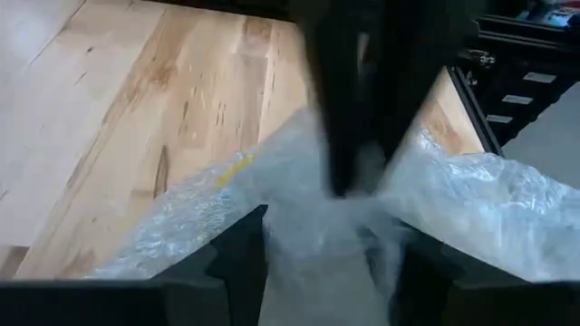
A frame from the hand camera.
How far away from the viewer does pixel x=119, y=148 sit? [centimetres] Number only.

20.2

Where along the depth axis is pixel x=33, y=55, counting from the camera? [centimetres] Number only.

23.7

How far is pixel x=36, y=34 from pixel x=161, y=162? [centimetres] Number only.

17.8

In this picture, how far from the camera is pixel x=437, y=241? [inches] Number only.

2.9

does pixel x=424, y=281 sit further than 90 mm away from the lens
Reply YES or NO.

NO.

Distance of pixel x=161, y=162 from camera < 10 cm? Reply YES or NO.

NO.

